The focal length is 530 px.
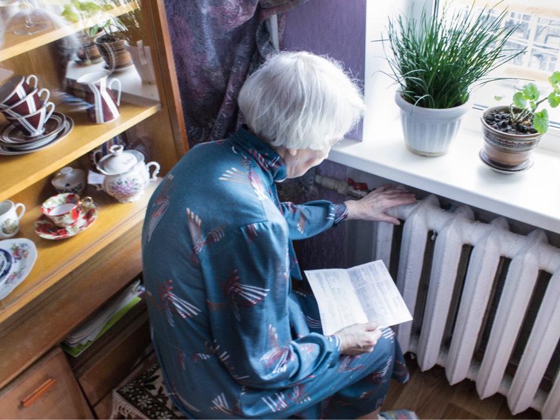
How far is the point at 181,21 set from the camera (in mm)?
1404

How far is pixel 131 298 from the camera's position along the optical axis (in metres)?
1.49

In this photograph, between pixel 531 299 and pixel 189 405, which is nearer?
pixel 189 405

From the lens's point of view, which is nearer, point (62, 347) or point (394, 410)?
point (62, 347)

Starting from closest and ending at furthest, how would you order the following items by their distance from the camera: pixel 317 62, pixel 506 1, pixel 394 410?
pixel 317 62
pixel 506 1
pixel 394 410

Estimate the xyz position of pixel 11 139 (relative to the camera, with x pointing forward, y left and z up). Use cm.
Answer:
(127, 64, 17)

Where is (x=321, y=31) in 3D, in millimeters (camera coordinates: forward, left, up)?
(1399, -109, 474)

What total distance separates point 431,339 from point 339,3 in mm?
969

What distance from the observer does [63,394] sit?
1343 mm

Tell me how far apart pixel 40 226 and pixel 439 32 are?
1.19 meters

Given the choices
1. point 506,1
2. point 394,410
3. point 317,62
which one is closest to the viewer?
point 317,62

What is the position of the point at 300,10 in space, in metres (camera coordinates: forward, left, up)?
(1.40, -0.05, 0.53)

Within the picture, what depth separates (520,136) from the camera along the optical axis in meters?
1.19

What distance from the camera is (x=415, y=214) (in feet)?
4.46

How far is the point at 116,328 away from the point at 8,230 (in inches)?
15.2

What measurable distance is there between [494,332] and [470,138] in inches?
21.3

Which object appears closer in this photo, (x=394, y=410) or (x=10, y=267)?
(x=10, y=267)

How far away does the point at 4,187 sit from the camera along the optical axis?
3.78ft

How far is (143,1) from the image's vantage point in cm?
127

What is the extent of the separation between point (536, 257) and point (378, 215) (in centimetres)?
40

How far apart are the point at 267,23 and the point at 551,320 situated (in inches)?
40.7

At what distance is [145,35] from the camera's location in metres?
1.32

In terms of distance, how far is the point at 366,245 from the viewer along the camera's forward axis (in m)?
1.71
